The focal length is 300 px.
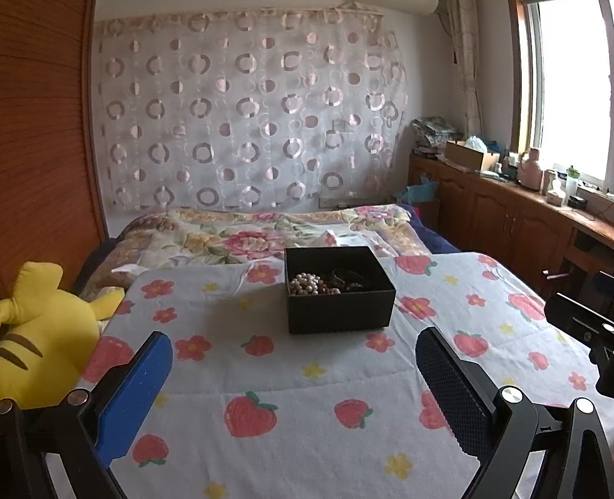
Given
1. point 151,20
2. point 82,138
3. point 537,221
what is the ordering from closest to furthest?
point 82,138
point 537,221
point 151,20

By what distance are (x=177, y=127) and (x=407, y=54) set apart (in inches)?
71.14

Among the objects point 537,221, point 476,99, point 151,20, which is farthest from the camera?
point 476,99

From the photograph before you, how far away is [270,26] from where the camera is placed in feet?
5.430

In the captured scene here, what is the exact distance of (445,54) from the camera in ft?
6.383

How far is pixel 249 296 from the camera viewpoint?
0.425 meters

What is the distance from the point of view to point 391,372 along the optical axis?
0.300m

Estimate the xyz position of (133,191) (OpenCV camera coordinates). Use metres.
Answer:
(-1.252, -0.420, 1.916)

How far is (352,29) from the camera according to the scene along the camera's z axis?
1.759 m

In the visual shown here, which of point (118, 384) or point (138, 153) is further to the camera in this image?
point (138, 153)

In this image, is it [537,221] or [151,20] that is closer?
[537,221]

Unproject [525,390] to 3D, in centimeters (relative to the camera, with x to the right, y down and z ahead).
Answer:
(25.0, 15.9, 25.0)

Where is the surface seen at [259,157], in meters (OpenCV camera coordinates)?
(-0.331, -0.642, 2.046)

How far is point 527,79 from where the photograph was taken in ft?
4.606

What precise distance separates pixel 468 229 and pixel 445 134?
787 mm

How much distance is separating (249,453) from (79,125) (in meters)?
1.253

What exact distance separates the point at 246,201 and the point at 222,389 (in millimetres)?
1982

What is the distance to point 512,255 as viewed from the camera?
4.492 feet

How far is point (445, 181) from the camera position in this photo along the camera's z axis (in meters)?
1.893

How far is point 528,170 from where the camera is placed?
1.379 metres

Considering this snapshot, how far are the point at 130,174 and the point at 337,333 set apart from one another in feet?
6.847

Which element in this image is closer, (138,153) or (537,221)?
(537,221)

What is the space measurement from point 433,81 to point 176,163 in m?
2.089
